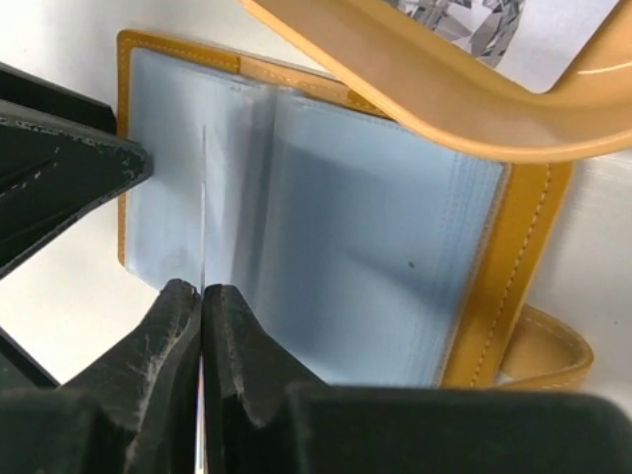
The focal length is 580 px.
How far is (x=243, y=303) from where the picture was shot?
123 mm

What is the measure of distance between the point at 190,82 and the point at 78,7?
0.08 m

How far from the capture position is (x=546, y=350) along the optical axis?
15.3 cm

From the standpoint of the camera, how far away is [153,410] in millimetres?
73

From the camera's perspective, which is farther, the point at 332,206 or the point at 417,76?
the point at 332,206

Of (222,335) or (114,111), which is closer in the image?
(222,335)

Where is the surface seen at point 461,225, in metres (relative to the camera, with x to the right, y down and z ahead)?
(0.035, -0.003, 0.150)

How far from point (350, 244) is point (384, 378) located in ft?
0.13

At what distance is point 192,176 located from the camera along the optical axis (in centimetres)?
19.7

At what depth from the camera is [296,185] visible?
0.17m

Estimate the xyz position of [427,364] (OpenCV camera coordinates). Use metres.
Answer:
(0.030, 0.035, 0.166)

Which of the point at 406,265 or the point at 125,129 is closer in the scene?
the point at 406,265

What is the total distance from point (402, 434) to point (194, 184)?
0.17 m

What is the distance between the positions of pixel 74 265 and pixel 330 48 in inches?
8.61

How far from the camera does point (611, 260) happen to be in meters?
0.14

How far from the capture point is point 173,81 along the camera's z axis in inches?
7.53

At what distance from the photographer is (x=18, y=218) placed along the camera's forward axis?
0.18 meters
